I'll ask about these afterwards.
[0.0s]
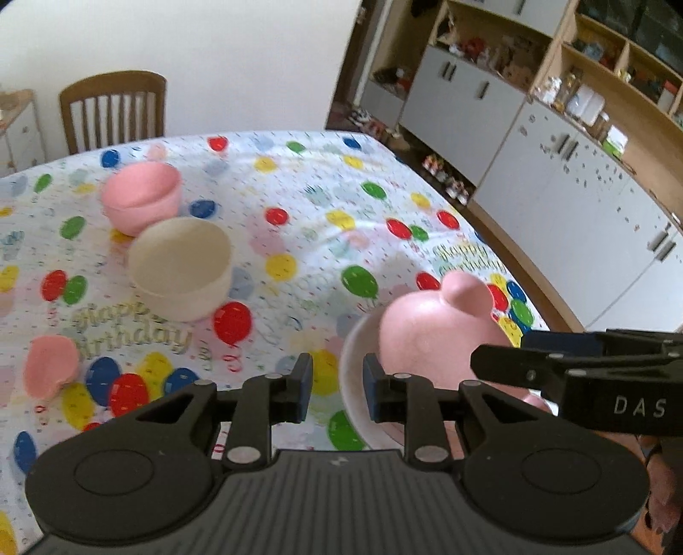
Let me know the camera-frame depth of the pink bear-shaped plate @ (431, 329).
About 347 mm.

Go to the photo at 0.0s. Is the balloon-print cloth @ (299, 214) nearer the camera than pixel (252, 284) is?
No.

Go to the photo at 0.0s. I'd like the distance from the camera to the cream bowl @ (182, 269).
About 326 mm.

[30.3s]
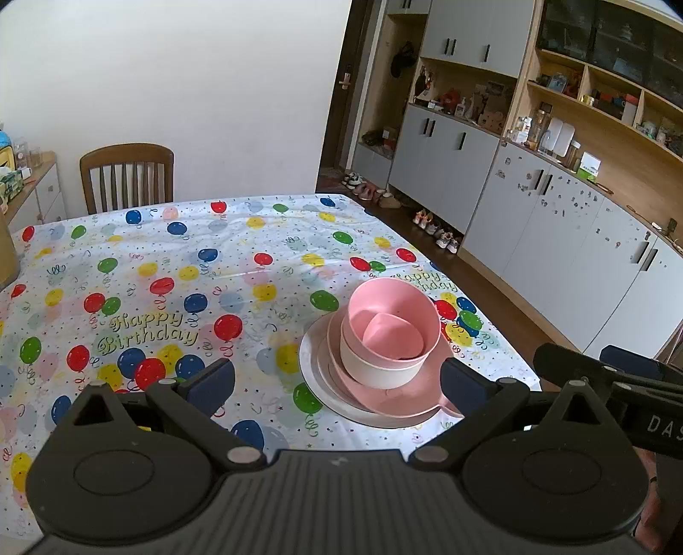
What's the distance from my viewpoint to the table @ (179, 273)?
About 516 mm.

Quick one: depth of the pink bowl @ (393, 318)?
About 394 mm.

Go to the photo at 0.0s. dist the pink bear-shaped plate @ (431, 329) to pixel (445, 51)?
About 2527 mm.

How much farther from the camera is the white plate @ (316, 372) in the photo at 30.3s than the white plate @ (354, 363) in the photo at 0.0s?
87 mm.

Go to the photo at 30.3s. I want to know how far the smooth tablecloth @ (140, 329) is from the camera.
About 401 mm.

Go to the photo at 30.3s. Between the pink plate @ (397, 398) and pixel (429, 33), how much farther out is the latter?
About 1633 mm.

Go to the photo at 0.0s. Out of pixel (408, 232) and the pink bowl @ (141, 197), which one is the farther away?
Pixel (408, 232).

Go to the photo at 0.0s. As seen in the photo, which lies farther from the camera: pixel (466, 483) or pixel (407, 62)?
Pixel (407, 62).

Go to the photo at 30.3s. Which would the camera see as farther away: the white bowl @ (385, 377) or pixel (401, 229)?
Pixel (401, 229).

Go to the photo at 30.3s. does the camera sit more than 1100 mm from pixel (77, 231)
No.

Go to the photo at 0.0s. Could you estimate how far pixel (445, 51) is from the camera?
About 1898 mm.

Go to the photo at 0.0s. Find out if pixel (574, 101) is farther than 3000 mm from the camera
No.

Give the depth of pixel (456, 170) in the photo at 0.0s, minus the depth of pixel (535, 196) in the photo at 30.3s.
547 mm.

